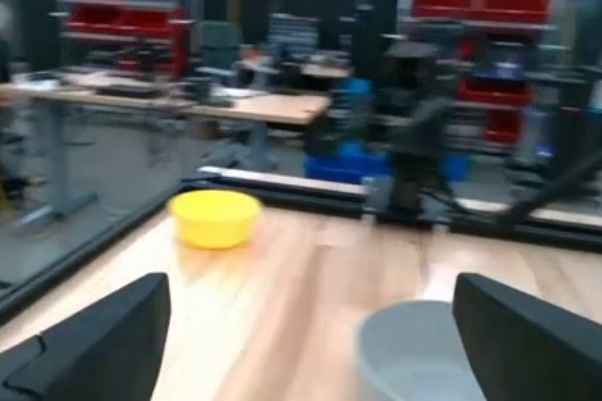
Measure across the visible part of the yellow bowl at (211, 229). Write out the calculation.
Real size ≈ 10.1 cm
Opposite edges: (176, 219), (255, 219)
Size in the image = 255 − 176 = 79 px
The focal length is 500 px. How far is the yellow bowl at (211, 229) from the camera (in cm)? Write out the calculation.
Distance = focal length × real size / size in the image = 500 × 10.1 / 79 = 63.9 cm
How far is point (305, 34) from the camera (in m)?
3.927
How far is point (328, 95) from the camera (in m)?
2.623
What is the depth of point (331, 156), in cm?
242.8
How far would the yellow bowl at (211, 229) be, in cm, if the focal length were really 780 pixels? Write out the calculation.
Distance = focal length × real size / size in the image = 780 × 10.1 / 79 = 99.7 cm
